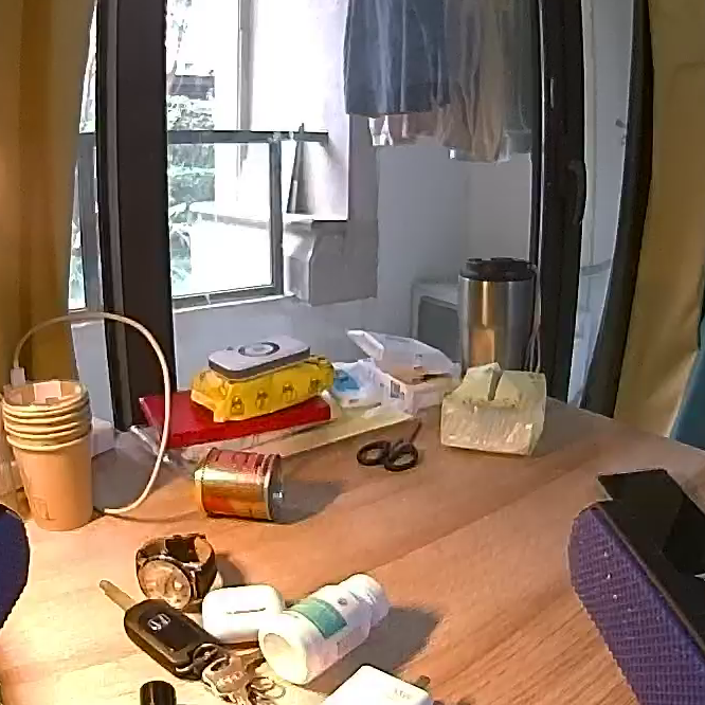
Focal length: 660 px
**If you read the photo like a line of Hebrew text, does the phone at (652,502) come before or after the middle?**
Before.

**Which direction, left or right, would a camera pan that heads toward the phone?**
Right.

